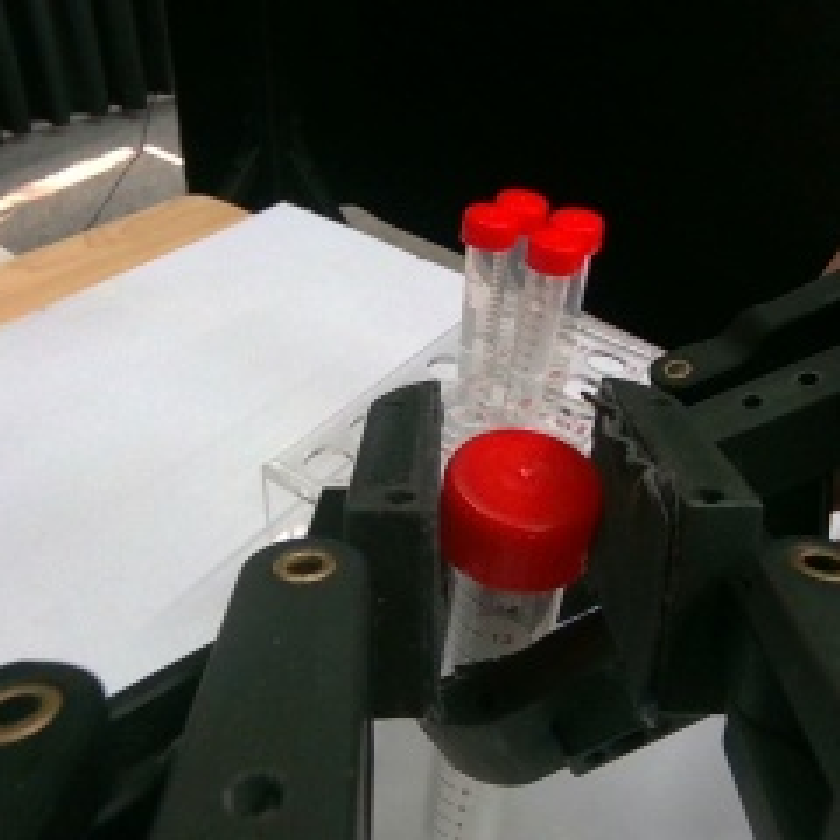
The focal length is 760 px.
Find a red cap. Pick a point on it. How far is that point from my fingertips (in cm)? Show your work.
Where the fingertips would meet: pixel (518, 465), depth ≈ 11.2 cm
Red cap: pixel (523, 488), depth ≈ 9.0 cm
Forward = object depth − fingertip depth = 9.0 − 11.2 = -2.2 cm
Right of the fingertips ≈ -0.1 cm
Down from the fingertips ≈ 0.1 cm
Straight-line distance = √(forward² + right² + down²) = √((-2.2)² + (-0.1)² + 0.1²) = 2.2 cm
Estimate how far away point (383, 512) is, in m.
0.07
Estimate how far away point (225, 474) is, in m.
0.35
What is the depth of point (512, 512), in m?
0.09
